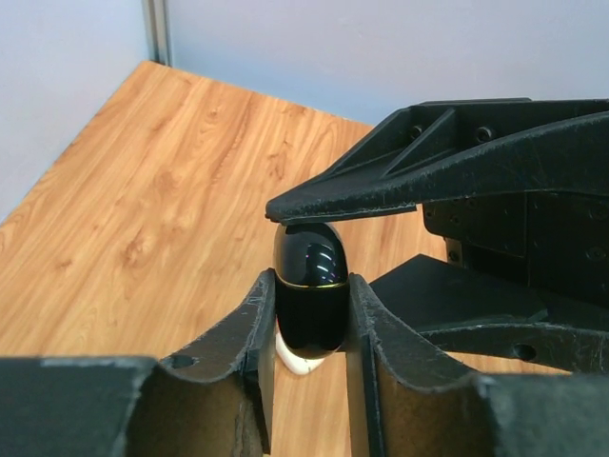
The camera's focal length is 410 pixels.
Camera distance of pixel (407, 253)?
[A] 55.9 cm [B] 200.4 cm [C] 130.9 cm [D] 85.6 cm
A
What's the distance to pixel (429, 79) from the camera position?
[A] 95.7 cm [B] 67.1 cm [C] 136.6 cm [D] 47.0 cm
B
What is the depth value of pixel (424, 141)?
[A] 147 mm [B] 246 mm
A
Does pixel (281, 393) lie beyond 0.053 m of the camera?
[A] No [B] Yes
B
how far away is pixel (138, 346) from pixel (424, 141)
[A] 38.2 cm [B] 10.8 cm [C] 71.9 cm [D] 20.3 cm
A
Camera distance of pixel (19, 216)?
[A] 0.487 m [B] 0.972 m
A
